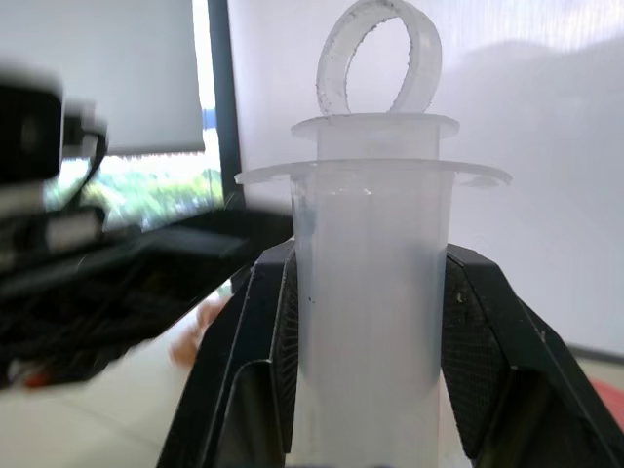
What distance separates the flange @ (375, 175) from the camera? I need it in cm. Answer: 7.6 centimetres
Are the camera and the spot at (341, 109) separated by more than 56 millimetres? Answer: yep
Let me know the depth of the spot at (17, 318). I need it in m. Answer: 0.102 metres
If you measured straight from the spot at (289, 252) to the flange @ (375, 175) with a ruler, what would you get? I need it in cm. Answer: 2.8 centimetres
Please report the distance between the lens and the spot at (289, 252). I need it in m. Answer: 0.091 metres
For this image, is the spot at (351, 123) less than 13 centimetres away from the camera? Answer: yep
